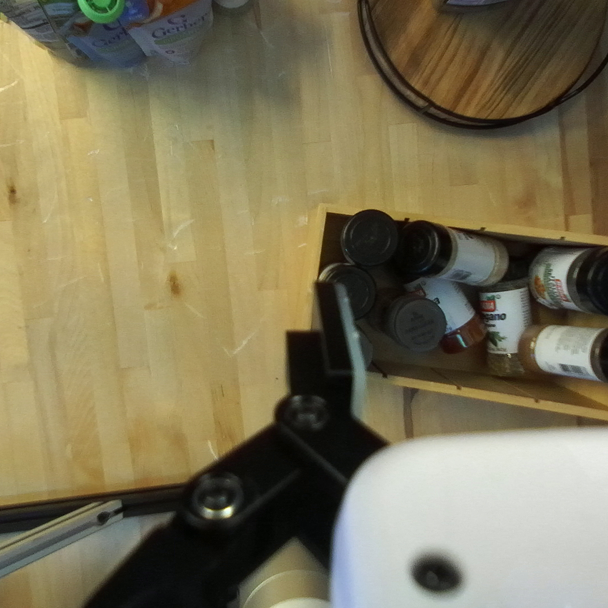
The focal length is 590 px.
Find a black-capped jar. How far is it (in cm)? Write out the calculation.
Position in the image: (588, 279)
Edge pixels: (593, 247), (593, 313)
Span in pixels = 313 - 247 = 66 px
True span ≈ 5.2 cm
Depth = focal length · true span / span in pixels = 590 · 5.2 / 66 = 46.5 cm
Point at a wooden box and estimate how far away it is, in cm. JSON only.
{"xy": [441, 372], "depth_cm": 55.5}
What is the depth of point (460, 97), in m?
0.552
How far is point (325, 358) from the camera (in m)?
0.128
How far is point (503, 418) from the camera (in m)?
0.597
